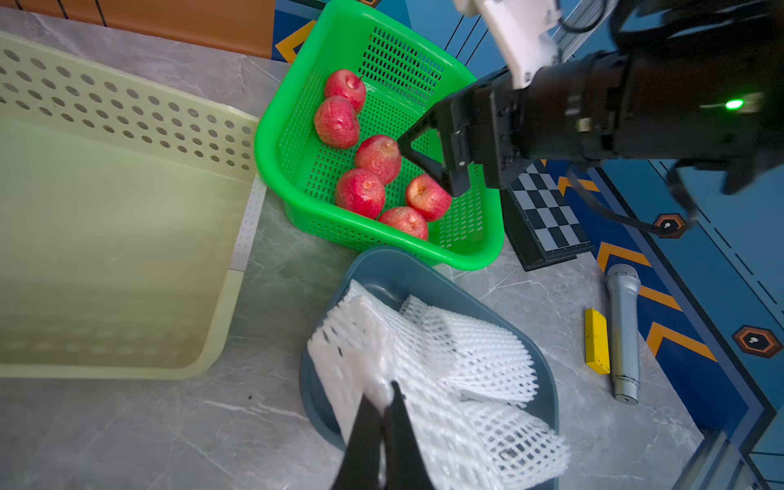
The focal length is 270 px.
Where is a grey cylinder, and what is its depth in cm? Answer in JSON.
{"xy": [622, 274], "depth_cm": 48.4}
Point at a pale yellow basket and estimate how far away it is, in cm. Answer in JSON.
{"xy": [132, 188], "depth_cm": 26.1}
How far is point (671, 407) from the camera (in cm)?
44.0
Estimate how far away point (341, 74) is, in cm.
38.0
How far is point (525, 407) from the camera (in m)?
0.27
